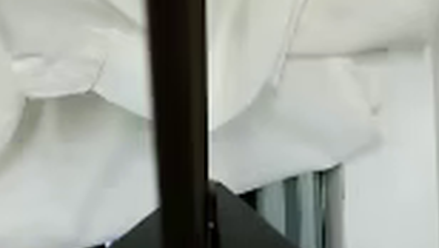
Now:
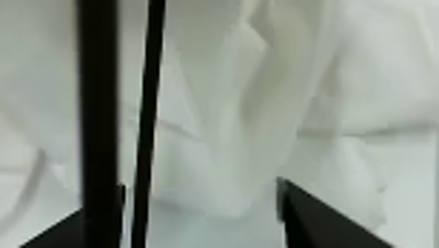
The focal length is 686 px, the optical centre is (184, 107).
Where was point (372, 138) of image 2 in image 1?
[363, 57]
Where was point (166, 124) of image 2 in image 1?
hidden
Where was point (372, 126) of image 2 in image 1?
[361, 44]
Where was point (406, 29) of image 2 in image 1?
out of view
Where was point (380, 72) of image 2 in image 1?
out of view
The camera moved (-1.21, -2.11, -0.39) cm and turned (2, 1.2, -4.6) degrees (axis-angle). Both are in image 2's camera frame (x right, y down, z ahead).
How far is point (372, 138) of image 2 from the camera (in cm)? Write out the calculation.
Same point in image 1: (363, 57)
Lens distortion: small
Without the rotation = (363, 57) rotated by (-2, -1.2, 4.6) degrees = (350, 95)
Parallax in y = 95 - 138 = -43 px
Pixels from centre = 95 - 107 = -12 px
Depth = (focal length · move down - pixels from centre · move ahead) / parallax = (686 · (-2.11) - (-12) · (-0.39)) / (-43) = (-1447.46 - 4.68) / (-43) = -1452.14 / (-43) = 33.8 cm
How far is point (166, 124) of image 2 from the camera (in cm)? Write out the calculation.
Same point in image 1: hidden, so can't triangulate
Depth ≈ 29.0 cm
